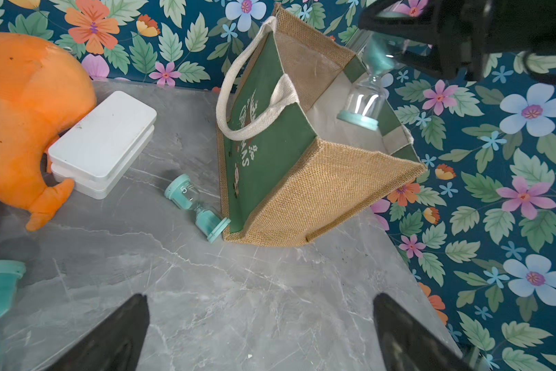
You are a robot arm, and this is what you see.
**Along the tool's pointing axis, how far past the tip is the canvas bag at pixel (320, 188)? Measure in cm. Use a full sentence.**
The gripper's remaining advance to be level with the canvas bag at pixel (320, 188) is 18.2 cm.

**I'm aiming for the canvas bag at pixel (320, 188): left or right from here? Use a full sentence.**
From the hand's current position, the canvas bag at pixel (320, 188) is to the right.

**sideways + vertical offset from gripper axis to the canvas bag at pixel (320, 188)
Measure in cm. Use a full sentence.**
To center the canvas bag at pixel (320, 188) on the tool axis, the gripper moves 6.8 cm to the right and 5.5 cm down.

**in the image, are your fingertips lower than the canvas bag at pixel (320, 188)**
Yes.

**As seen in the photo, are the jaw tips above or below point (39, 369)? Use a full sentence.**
The jaw tips appear above point (39, 369) in the photo.

